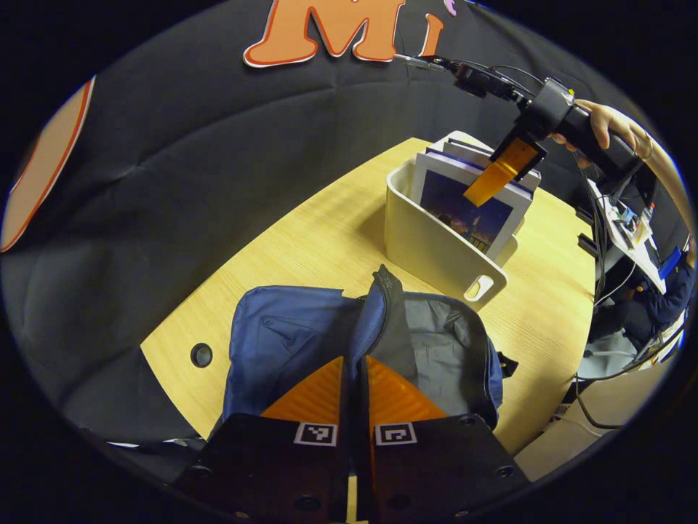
pixel (195, 373) depth from viewpoint	12.5 in
sensor-to-pixel (478, 236) distance	11.7 in
Distance (pixel (252, 380), pixel (495, 121))	50.5 in
pixel (212, 256) vs pixel (252, 380) closest	pixel (252, 380)
